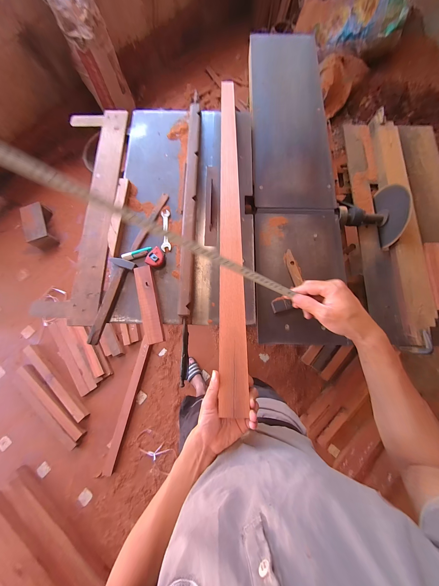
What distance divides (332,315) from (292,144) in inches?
35.76

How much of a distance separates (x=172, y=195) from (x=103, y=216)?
10.39 inches

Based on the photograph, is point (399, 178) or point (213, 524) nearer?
point (213, 524)

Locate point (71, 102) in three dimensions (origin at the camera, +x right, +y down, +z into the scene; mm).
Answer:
(-1182, -1526, 1607)

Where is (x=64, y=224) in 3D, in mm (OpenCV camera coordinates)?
(-1242, -549, 1606)

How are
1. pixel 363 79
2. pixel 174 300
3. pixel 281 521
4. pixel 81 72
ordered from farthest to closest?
1. pixel 363 79
2. pixel 81 72
3. pixel 174 300
4. pixel 281 521

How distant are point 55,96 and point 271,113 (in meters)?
1.766

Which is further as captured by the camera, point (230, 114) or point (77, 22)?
point (77, 22)

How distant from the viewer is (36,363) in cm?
129.4

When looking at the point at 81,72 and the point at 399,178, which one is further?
the point at 81,72

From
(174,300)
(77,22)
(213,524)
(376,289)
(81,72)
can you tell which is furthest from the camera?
(81,72)

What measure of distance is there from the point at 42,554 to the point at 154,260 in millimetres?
1688

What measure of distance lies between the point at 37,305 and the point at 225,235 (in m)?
0.649

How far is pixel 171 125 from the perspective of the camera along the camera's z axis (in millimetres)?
836

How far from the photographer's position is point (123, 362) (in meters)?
1.344

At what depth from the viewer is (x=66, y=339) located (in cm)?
132.8

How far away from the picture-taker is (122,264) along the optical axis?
670 mm

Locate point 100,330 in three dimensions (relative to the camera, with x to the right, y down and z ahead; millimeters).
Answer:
(-377, 120, 637)

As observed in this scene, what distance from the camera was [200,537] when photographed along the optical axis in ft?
0.703

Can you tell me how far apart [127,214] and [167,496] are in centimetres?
77.7

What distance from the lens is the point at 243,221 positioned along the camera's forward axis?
2.400ft

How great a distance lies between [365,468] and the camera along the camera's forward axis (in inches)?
45.65

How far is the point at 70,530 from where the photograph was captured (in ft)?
3.702
